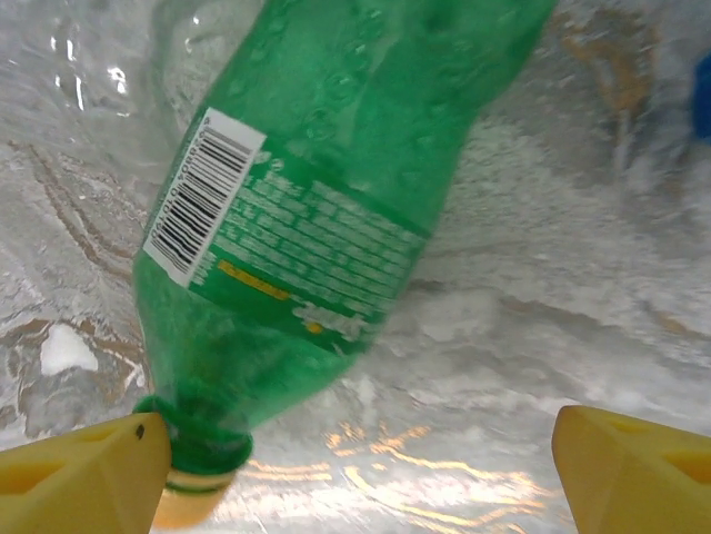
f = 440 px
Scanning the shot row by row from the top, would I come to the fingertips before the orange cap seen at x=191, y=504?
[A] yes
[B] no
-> A
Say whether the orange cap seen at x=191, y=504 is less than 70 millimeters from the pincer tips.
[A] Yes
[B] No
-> A
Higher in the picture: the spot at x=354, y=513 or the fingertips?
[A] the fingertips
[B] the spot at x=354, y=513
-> A
